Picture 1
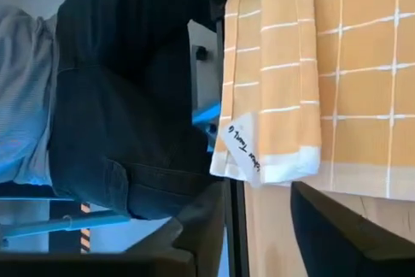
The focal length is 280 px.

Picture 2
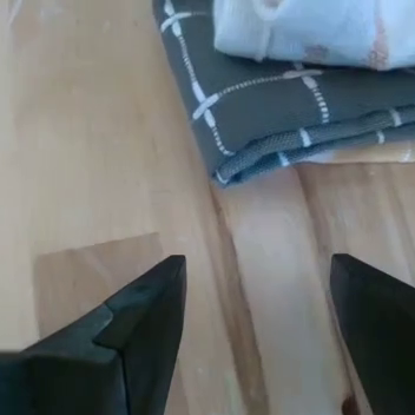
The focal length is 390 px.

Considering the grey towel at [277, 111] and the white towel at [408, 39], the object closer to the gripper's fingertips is the grey towel.
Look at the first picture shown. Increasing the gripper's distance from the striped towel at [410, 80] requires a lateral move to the left.
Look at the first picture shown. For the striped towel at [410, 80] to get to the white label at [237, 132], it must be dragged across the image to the left.
